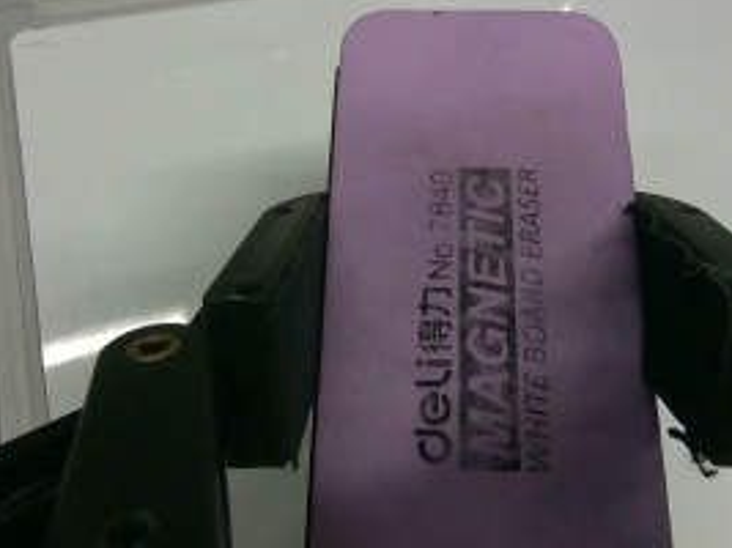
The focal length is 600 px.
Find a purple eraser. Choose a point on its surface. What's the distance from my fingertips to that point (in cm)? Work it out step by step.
Where the fingertips would meet: pixel (473, 259), depth ≈ 11.4 cm
Purple eraser: pixel (489, 437), depth ≈ 7.9 cm
Forward = object depth - fingertip depth = 7.9 - 11.4 = -3.5 cm
Right of the fingertips ≈ -0.1 cm
Down from the fingertips ≈ 2.1 cm
Distance = √(forward² + right² + down²) = √((-3.5)² + (-0.1)² + 2.1²) = 4.1 cm
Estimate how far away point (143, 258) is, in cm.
16.8
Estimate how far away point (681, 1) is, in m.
0.26
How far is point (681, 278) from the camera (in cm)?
7.6
